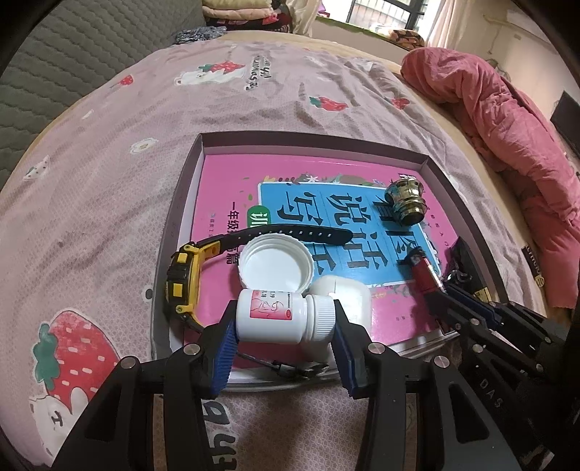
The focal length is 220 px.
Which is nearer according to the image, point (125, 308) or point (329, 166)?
point (125, 308)

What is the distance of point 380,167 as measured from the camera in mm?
254

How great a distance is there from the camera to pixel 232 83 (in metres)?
0.329

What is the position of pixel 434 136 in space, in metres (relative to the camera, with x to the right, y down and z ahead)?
(0.311, -0.235, 0.350)

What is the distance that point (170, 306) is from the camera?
4.10 inches

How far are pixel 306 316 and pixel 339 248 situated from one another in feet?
0.300

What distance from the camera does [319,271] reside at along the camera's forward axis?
16.5 centimetres

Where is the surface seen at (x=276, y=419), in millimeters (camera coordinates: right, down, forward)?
(-7, 111, 114)

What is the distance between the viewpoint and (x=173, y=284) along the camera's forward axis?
0.104 metres

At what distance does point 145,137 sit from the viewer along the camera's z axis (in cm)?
22.3

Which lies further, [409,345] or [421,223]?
[421,223]

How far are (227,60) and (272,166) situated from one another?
45.0cm

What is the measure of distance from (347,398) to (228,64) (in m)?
0.628

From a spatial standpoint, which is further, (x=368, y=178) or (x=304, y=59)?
(x=304, y=59)

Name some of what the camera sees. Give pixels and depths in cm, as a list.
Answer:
- white bottle (275,315): 9.6 cm
- pink book (232,188): 19.9 cm

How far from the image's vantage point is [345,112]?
324 mm

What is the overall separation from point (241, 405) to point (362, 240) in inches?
6.26

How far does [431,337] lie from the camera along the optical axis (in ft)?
0.476
